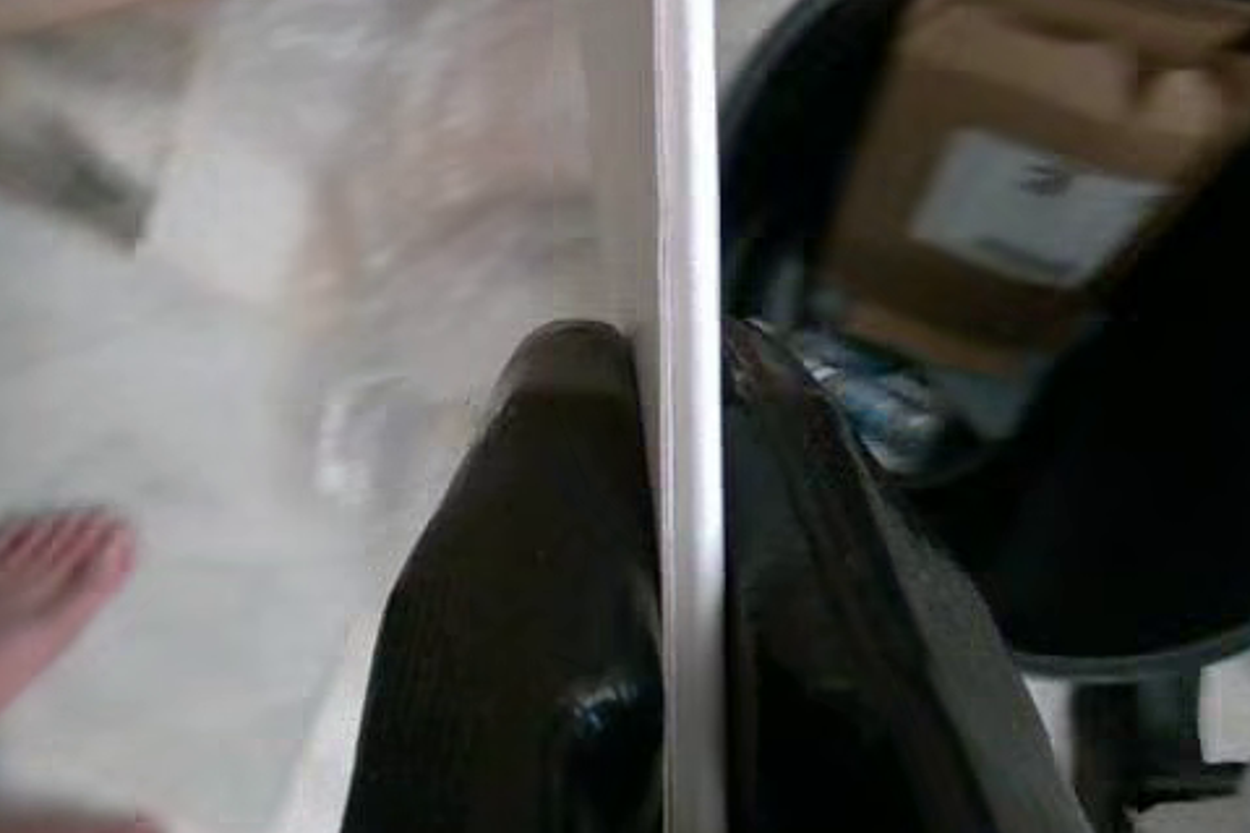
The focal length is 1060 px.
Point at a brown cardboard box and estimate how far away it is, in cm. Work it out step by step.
Pixel: (1060, 103)
Endpoints: (878, 109), (1180, 209)
Size in pixels = sqrt((1180 - 878)^2 + (209 - 109)^2) = 318 px
Real size: about 14.5 cm
Depth = focal length * real size / size in pixels = 1060 * 14.5 / 318 = 48.3 cm
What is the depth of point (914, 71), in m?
0.475
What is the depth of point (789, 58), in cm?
41.7
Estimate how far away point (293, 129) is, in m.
0.693
